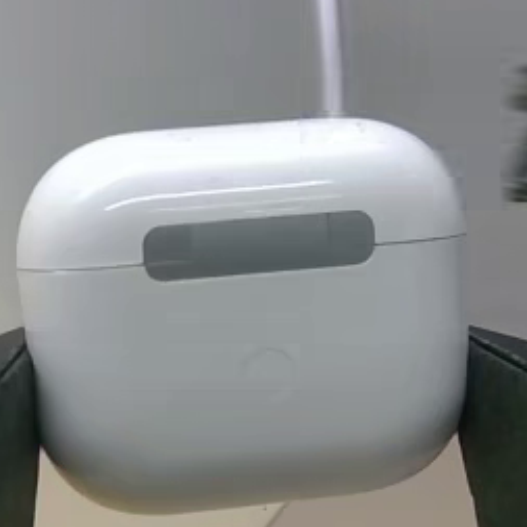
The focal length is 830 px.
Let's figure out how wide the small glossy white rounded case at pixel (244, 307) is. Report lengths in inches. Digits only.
1.9
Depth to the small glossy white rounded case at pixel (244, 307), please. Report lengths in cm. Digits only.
8.8
